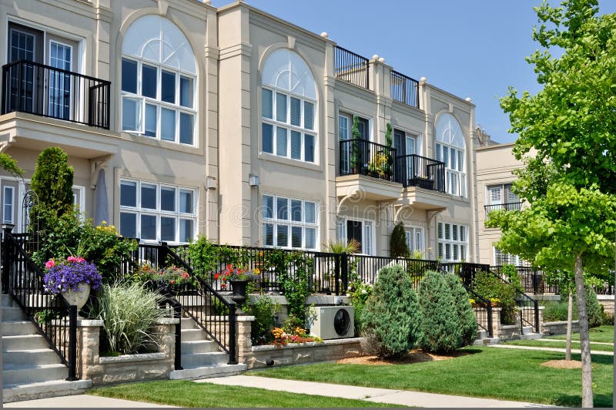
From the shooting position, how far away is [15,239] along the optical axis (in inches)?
475

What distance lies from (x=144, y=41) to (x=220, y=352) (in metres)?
8.63

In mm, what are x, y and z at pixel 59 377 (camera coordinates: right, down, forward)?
(-3790, 2626, 10625)

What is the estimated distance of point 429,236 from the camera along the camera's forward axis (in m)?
27.3

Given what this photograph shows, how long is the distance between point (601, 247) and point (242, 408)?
4990 mm

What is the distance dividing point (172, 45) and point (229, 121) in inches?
99.9

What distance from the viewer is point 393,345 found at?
1460 centimetres

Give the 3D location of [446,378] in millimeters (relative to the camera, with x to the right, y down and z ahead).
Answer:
(2483, 3106, 12508)

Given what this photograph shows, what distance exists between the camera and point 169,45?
724 inches

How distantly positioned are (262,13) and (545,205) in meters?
13.3

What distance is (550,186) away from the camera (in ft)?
30.0

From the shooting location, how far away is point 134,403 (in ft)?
31.7

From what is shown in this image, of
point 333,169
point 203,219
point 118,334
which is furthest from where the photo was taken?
point 333,169

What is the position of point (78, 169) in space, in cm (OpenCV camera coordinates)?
(-537, -82, 1627)

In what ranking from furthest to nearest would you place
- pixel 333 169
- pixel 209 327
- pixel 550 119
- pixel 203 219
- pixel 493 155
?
pixel 493 155 → pixel 333 169 → pixel 203 219 → pixel 209 327 → pixel 550 119

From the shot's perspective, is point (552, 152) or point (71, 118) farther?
point (71, 118)

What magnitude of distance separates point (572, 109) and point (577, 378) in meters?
6.03

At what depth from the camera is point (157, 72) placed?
18.1 m

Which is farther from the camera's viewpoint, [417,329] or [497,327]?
[497,327]

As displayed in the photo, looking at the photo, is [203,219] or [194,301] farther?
[203,219]

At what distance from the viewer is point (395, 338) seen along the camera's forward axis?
14.6 meters

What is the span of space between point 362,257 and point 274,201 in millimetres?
3212

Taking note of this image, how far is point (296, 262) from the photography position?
16266mm
